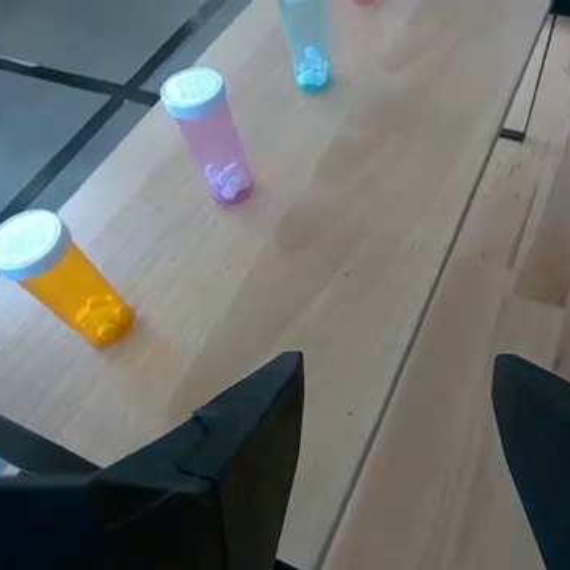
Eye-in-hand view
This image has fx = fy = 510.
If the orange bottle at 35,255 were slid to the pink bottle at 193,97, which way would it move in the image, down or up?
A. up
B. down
A. up
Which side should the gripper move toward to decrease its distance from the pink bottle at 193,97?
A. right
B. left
B. left
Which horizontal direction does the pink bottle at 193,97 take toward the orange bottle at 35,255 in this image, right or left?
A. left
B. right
A. left
